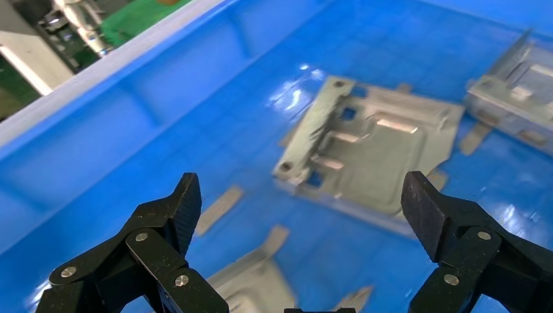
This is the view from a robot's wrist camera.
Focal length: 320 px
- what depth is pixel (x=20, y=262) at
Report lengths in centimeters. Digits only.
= 26.7
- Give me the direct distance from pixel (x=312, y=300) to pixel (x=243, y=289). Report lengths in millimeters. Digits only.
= 48
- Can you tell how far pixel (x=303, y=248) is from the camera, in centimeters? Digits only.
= 23.1
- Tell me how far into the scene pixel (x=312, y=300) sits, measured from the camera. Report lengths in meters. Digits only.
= 0.209
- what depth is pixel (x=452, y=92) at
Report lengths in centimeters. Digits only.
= 29.0
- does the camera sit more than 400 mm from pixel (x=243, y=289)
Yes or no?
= no
